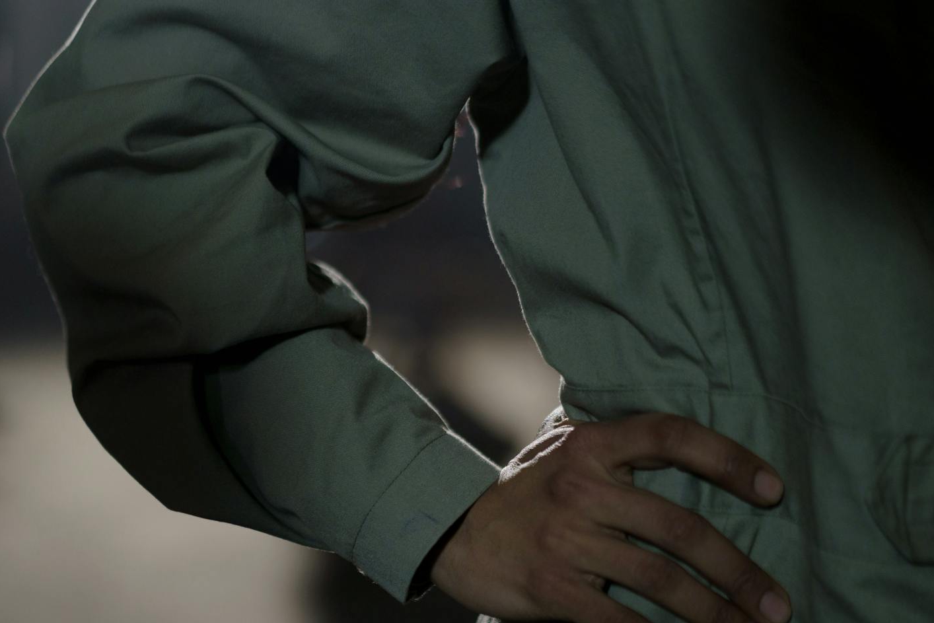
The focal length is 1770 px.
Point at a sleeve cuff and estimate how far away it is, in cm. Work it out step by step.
Location: (420, 511)
Edge pixels: (369, 577), (471, 445)
Span in the image = √((471 - 369)² + (577 - 445)²) = 167 px
True span ≈ 9.5 cm
Distance from the camera = focal length · true span / span in the image = 1770 · 9.5 / 167 = 100.7 cm
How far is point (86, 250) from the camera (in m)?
1.000
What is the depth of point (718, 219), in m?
0.920
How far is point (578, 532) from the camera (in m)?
0.989
